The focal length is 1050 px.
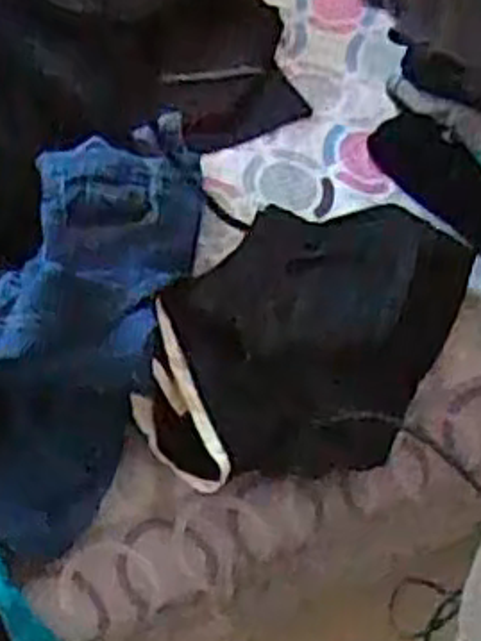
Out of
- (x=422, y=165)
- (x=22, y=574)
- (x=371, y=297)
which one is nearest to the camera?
(x=22, y=574)

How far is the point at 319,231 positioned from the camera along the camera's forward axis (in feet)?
3.551

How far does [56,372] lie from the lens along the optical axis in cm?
93.3

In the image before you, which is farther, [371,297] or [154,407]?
[371,297]

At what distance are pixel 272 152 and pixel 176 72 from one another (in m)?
0.180

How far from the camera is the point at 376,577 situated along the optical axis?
3.743 feet

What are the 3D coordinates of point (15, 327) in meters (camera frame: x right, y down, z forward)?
(-0.200, 0.006, 0.920)

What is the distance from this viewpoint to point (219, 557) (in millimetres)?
974

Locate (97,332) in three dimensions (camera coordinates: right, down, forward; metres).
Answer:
(-0.130, 0.011, 0.945)

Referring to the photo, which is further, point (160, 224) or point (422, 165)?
point (422, 165)

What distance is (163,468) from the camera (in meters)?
0.962

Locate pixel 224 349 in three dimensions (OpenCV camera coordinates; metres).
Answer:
(-0.016, 0.028, 1.003)

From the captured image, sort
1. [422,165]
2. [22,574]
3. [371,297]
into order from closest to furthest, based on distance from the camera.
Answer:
[22,574] < [371,297] < [422,165]

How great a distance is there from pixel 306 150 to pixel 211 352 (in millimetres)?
308

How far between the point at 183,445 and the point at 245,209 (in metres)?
0.330

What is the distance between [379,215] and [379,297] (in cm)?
11.2

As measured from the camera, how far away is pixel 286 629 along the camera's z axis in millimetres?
1195

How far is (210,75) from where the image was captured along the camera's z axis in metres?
1.285

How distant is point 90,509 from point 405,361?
33.9 cm

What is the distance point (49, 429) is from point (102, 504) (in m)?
0.087

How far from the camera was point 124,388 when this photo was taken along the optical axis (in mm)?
944

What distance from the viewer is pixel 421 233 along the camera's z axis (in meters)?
1.092

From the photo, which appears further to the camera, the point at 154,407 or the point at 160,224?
the point at 160,224
